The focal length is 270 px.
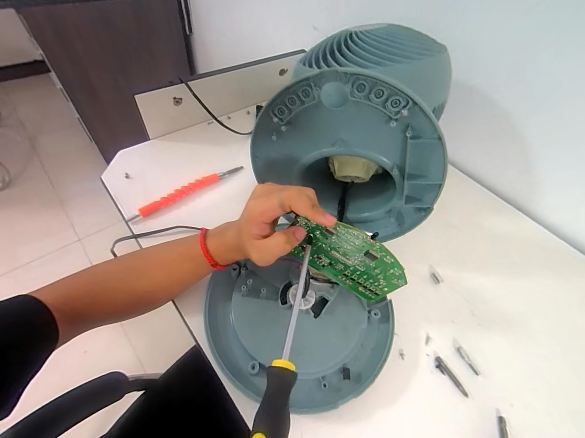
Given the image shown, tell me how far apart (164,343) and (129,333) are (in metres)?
0.13

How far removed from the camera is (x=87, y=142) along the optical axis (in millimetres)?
1676

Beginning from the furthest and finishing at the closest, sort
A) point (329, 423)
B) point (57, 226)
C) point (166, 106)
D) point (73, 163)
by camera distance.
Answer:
1. point (73, 163)
2. point (57, 226)
3. point (166, 106)
4. point (329, 423)

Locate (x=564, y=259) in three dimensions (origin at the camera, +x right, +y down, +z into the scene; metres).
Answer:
(0.473, 0.070, 0.471)

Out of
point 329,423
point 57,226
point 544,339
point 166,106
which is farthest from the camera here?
point 57,226

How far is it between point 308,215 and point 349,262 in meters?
0.08

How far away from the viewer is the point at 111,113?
3.406ft

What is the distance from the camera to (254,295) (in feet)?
1.16

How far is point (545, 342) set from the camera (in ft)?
1.24

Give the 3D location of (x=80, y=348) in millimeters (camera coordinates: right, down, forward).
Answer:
(-699, 425, 891)

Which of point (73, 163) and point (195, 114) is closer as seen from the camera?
point (195, 114)

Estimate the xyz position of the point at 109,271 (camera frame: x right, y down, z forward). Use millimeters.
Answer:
(-227, 65, 335)

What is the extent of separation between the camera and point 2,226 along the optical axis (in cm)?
114.5

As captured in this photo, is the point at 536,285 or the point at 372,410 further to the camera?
the point at 536,285

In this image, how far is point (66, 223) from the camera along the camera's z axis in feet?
3.94

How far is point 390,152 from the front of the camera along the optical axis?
336 mm

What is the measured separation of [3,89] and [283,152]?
80.69 inches

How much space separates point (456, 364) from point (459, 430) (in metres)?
0.07

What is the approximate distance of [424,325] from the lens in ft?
1.22

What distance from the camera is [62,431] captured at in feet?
1.15

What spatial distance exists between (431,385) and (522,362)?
137mm

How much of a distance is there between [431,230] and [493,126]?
0.37 metres
